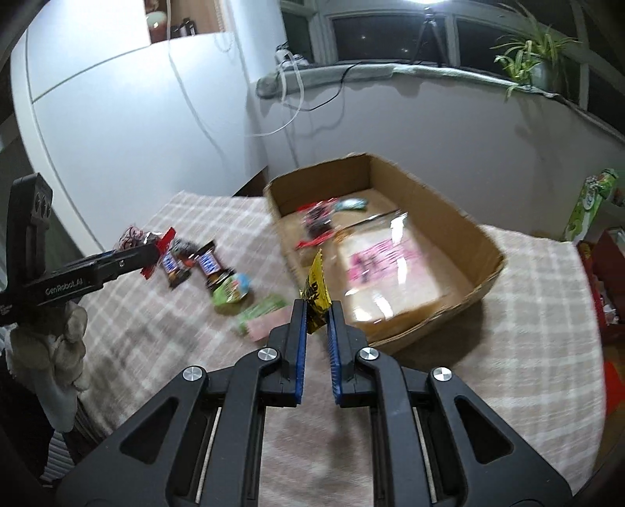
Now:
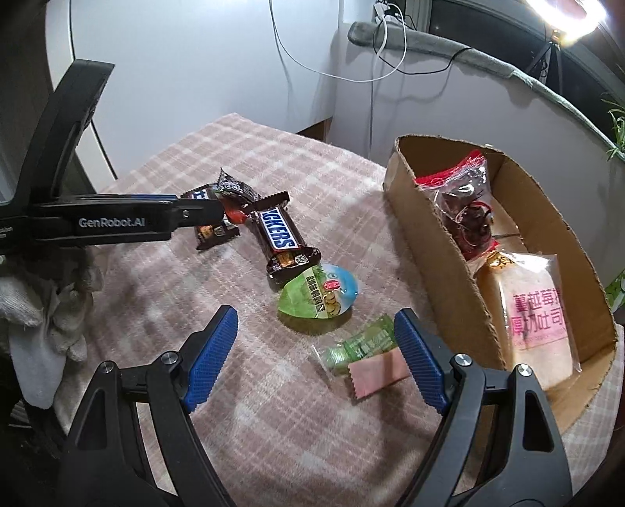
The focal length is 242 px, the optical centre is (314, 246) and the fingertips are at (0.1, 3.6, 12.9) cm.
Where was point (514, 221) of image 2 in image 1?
[392, 201]
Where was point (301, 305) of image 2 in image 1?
[220, 298]
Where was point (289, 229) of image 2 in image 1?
[215, 261]
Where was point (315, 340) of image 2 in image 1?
[235, 317]
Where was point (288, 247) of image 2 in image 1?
[214, 271]
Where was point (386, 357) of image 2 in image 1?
[270, 316]
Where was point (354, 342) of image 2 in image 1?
[251, 311]
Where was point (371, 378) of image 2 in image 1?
[261, 328]
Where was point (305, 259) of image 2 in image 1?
[225, 275]
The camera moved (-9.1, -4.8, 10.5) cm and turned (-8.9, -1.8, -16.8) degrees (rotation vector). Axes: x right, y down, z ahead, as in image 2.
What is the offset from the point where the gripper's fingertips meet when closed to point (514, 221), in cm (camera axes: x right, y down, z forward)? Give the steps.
Match in image 1: (392, 201)
Lens distortion: too large to triangulate
Depth: about 20.8 cm
Right of the camera: about 23.4 cm
Down from the camera: about -3.0 cm
From the fingertips = (right, down, depth) - fingertips = (23.4, -3.0, 20.8) - (0.1, 3.6, 12.9) = (23.3, -6.6, 7.9) cm
Between the fingers? no
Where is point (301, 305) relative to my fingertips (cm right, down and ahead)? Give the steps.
Match in image 1: (220, 298)
Lens distortion: too large to triangulate
Depth: about 14.4 cm
Right of the camera = (x - centre x) * depth / focal length = (301 - 314) * 14.4 / 242 = -0.8 cm
Down from the camera = (y - centre y) * depth / focal length = (305 - 246) * 14.4 / 242 = 3.5 cm
From the fingertips = (right, down, depth) - fingertips = (-0.8, 3.5, 14.4) - (0.1, 3.6, 12.9) = (-0.9, -0.1, 1.5) cm
Between the fingers? maybe
